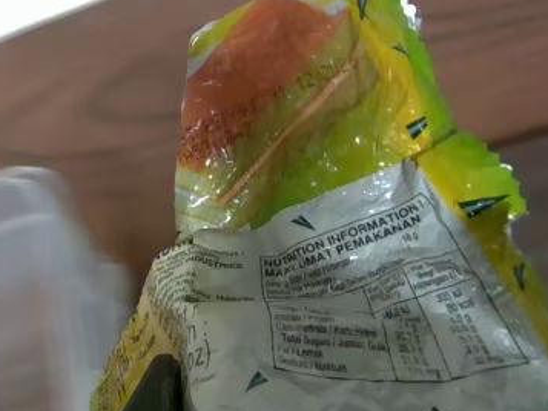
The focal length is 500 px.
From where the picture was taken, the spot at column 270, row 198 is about 10.9 centimeters away.
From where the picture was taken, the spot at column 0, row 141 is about 32.8 centimeters away.
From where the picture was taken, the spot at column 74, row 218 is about 29.9 centimeters away.
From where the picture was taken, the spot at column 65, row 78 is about 34.5 centimeters away.
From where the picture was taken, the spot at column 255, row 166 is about 11.0 centimeters away.
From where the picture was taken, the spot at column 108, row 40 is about 35.5 centimeters away.
